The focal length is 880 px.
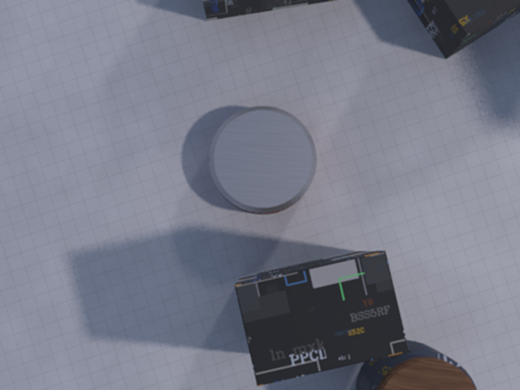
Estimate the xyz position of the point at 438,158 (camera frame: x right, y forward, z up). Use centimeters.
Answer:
(14.7, 72.6, 3.0)

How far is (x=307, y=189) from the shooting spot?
0.69 meters

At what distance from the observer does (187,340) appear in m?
0.72

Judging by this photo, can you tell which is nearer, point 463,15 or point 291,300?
point 291,300

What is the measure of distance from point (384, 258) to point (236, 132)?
0.629 feet

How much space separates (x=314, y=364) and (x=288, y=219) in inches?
7.68

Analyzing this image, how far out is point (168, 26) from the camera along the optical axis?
733mm

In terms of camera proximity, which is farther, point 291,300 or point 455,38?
point 455,38

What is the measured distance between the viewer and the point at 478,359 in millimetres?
716

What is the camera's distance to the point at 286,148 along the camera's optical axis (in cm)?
69.1

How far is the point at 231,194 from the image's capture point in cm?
68.9

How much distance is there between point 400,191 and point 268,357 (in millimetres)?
232

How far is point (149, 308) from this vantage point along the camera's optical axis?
28.27 inches

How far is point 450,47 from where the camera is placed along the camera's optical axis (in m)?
0.70

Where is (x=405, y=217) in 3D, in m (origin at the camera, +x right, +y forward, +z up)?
(0.119, 0.723, -0.018)

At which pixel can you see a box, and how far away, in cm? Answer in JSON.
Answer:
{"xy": [320, 315], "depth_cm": 54.9}

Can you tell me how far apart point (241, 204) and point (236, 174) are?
2.4 centimetres

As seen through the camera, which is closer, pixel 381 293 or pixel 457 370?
pixel 381 293
